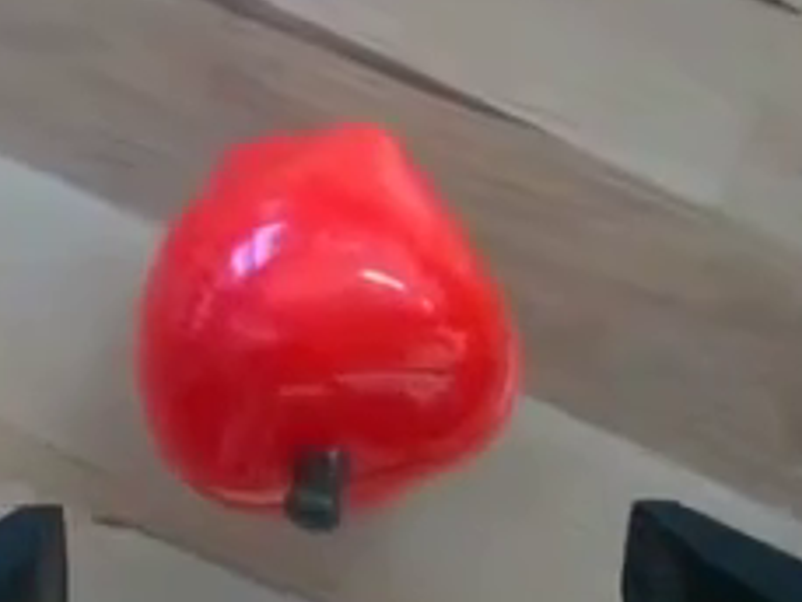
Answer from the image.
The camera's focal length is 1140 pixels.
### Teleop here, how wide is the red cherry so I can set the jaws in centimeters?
about 5 cm

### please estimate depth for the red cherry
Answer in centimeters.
about 15 cm

